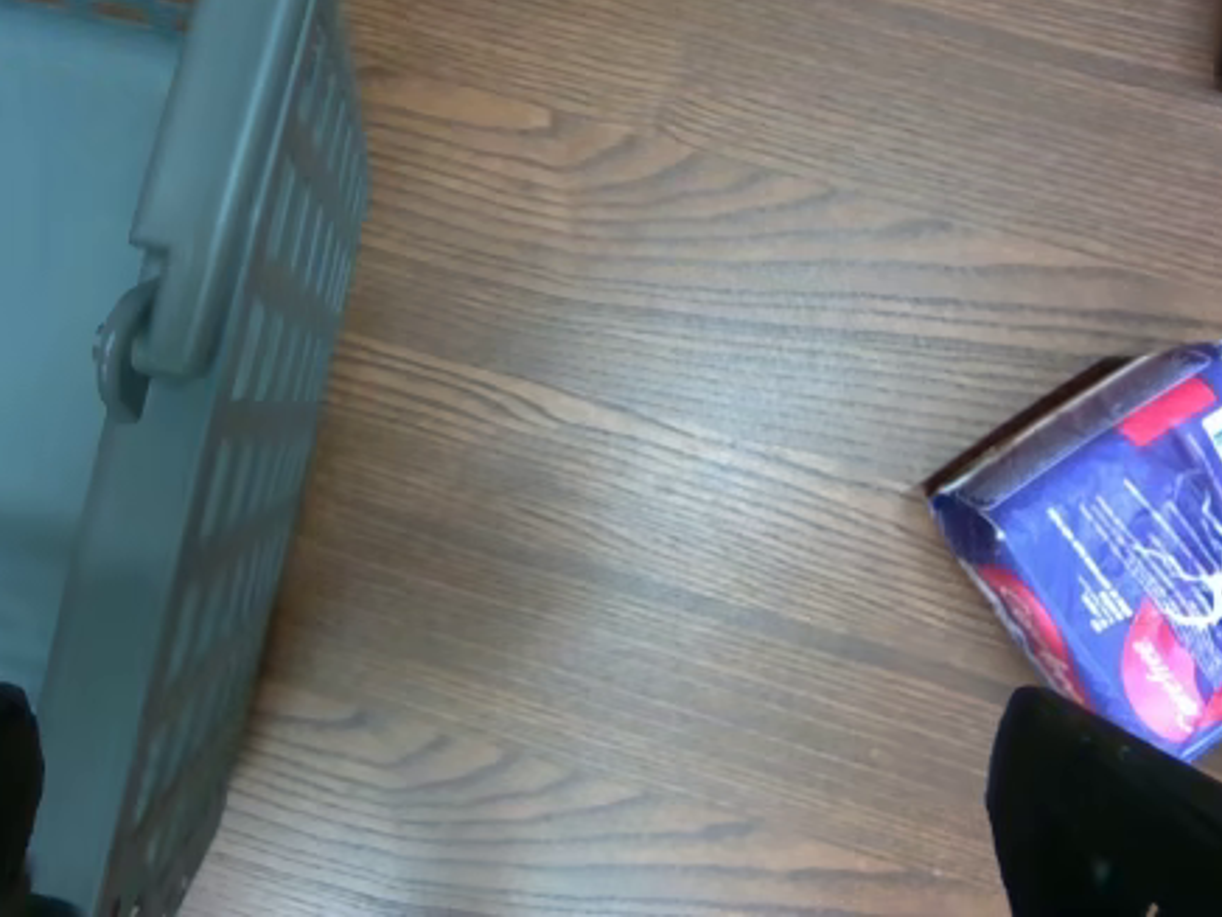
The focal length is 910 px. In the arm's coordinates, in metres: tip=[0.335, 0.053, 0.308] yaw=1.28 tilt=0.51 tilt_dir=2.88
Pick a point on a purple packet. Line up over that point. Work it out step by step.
Purple packet: at (1142, 525)
Going straight down, the gripper lands at: (505, 526)
Gap right in the picture ≈ 0.237 m
Gap up in the picture ≈ 0.008 m
Picture right, in the arm's axes = (cos(yaw), sin(yaw)) = (cos(1.28), sin(1.28)) = (0.287, 0.958)
Picture up, in the arm's axes = (-sin(yaw), cos(yaw)) = (-0.958, 0.287)
Move = gap right · picture right + gap up · picture up = 0.237 · (0.287, 0.958) + 0.008 · (-0.958, 0.287) = (0.060, 0.229) m
Target = tip + move = (0.335, 0.053) + (0.060, 0.229) = (0.395, 0.282) m
Length of the move = √(0.060² + 0.229²) = 0.237 m
Lined up before moving (within 0.02 m)? 0.237 ≥ 0.02, so no
